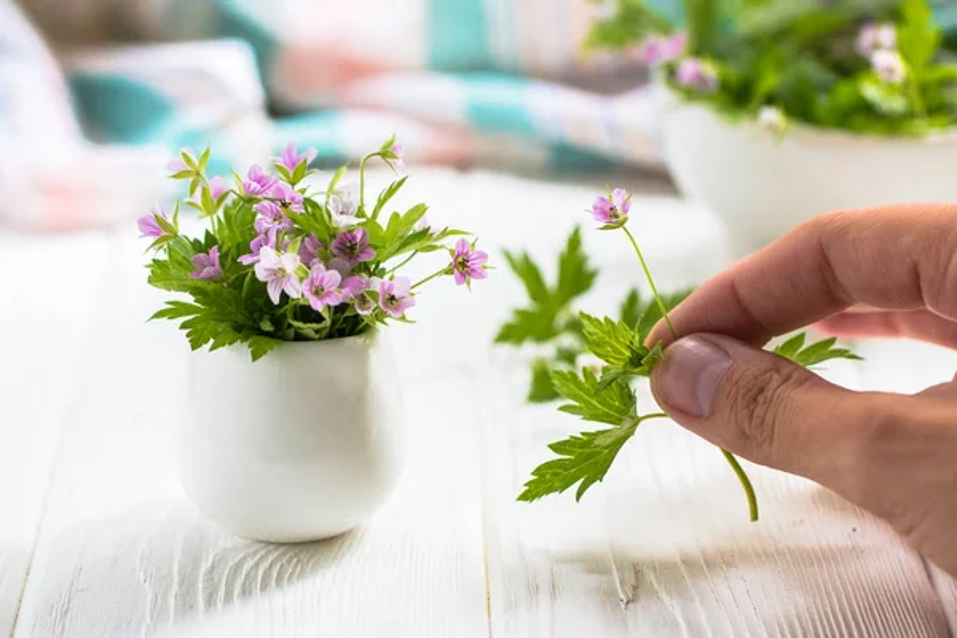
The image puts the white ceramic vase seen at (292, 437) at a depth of 0.499 m.
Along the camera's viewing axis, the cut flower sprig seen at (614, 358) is 0.516 m out.
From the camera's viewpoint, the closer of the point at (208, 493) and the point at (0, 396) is the point at (208, 493).
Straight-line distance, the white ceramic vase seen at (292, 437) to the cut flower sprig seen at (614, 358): 0.086 m.
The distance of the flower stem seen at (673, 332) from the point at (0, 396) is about 0.220 m.
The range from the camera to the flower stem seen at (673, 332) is 0.528 m.
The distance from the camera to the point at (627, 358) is 0.515 m.
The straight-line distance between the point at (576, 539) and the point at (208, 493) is 0.099 m.
